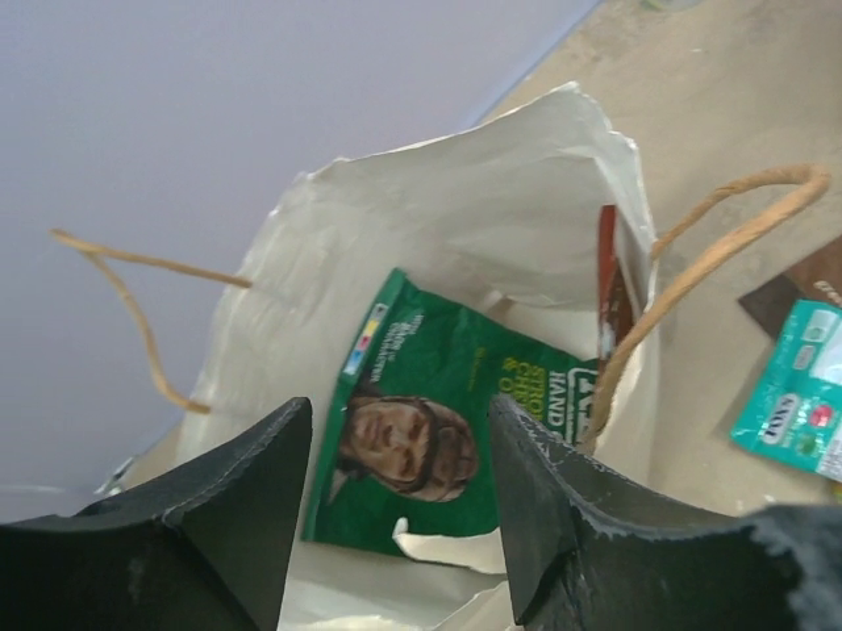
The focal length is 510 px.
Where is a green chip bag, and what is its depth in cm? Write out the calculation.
Pixel: (404, 447)
Edge pixels: (391, 554), (497, 323)
Size in the image = sqrt((497 - 391)^2 + (554 - 323)^2) = 254 px
Real size ≈ 19.6 cm
Depth = focal length * real size / size in the image = 510 * 19.6 / 254 = 39.4 cm
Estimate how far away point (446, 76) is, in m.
0.57
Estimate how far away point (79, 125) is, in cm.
38.0
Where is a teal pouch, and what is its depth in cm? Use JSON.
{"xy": [791, 421], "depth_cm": 38.9}
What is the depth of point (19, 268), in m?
0.41
